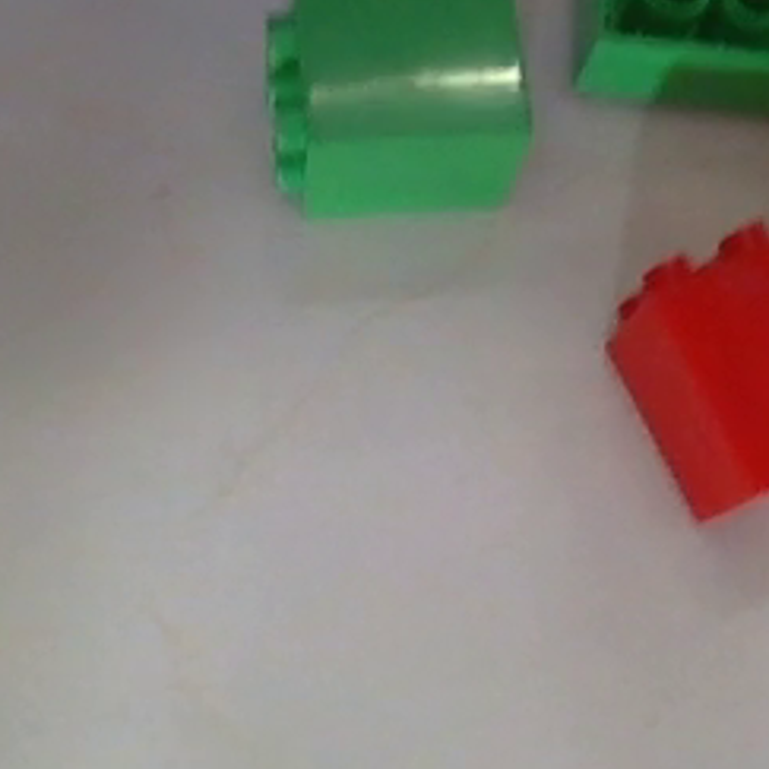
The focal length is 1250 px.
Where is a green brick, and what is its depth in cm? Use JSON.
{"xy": [397, 93], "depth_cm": 20.8}
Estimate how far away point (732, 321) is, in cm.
20.8
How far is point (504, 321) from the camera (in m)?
0.23
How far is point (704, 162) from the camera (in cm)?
25.0
